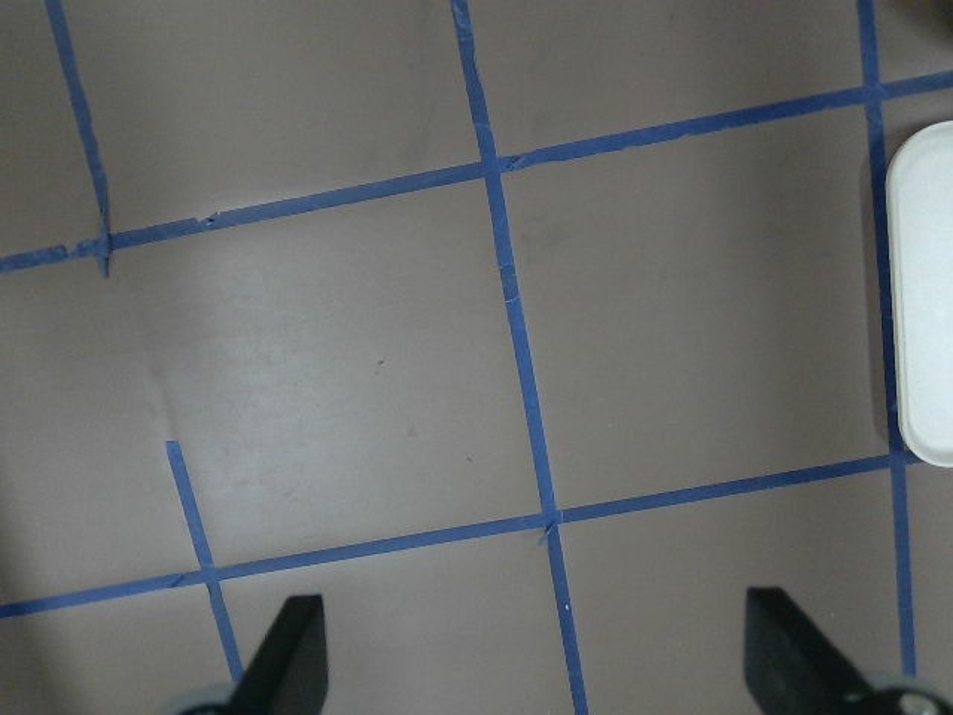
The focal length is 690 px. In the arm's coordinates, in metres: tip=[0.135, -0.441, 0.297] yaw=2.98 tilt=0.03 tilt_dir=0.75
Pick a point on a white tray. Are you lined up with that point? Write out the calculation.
White tray: pixel (920, 167)
Going straight down, the gripper lands at: (508, 381)
Error right in the image ≈ 0.259 m
Error up in the image ≈ 0.132 m
Image right, in the arm's axes = (cos(yaw), sin(yaw)) = (cos(2.98), sin(2.98)) = (-0.987, 0.161)
Image up, in the arm's axes = (-sin(yaw), cos(yaw)) = (-0.161, -0.987)
Move = error right × image right + error up × image up = 0.259 × (-0.987, 0.161) + 0.132 × (-0.161, -0.987) = (-0.277, -0.089) m
Target = tip + move = (0.135, -0.441) + (-0.277, -0.089) = (-0.142, -0.530) m
Distance to move = √((-0.277)² + (-0.089)²) = 0.291 m
Lined up (within 0.02 m)? 0.291 ≥ 0.02, so no
